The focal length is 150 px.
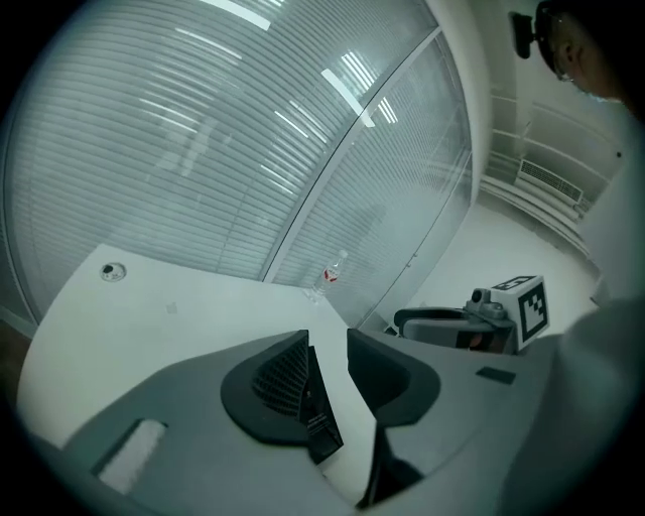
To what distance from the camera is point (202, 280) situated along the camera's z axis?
35.6 centimetres

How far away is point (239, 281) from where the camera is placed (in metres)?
0.45

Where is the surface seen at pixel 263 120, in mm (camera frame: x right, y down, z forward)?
(-158, -358, 302)

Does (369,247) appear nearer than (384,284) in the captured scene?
Yes

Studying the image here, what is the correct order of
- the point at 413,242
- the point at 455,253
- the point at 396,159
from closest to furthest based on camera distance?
the point at 396,159
the point at 413,242
the point at 455,253

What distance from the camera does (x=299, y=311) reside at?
1.668 ft

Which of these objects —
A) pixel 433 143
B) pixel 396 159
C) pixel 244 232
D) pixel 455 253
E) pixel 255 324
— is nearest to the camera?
pixel 255 324

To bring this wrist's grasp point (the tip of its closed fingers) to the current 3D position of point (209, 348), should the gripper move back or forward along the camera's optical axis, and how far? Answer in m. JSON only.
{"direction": "forward", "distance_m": 0.120}

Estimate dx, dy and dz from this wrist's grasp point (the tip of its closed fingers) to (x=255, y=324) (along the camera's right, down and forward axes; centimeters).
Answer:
(-18.6, 12.1, 24.8)

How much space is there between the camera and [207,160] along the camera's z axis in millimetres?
286

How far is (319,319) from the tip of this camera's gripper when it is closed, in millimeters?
458

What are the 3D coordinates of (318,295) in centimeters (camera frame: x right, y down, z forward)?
(-2.0, 15.6, 59.9)

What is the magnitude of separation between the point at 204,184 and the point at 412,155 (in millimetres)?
905

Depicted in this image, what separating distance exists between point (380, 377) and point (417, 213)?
1126mm

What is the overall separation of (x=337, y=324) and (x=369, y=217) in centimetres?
50.4

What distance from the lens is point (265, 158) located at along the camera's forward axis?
0.36 metres

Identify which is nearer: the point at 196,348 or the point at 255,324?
the point at 196,348

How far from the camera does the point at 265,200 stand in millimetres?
429

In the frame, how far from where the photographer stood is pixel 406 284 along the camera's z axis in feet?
4.94

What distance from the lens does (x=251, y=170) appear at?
1.190 feet

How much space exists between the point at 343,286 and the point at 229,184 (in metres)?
0.75

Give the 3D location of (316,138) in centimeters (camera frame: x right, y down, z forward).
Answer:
(-2.2, -36.8, 40.2)

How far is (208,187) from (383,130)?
65.8 cm

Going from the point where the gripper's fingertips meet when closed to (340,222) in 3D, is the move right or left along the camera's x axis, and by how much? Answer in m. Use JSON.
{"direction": "right", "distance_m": 0.060}

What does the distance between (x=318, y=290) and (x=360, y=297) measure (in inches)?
23.40

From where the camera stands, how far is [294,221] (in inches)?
18.68
